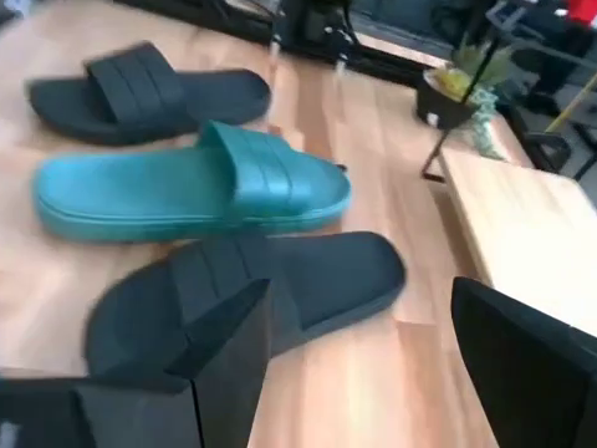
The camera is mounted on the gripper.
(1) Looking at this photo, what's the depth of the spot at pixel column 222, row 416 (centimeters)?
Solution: About 7.0 centimeters from the camera.
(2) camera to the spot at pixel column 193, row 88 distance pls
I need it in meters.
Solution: Looks like 0.450 meters.
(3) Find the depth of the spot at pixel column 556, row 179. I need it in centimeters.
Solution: Somewhere near 48.5 centimeters.
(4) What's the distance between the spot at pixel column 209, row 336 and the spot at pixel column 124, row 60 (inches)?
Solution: It comes to 16.1 inches.
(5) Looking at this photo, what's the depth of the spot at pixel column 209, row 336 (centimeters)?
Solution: Its depth is about 7.3 centimeters.
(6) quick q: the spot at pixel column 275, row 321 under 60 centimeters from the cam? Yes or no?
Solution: yes
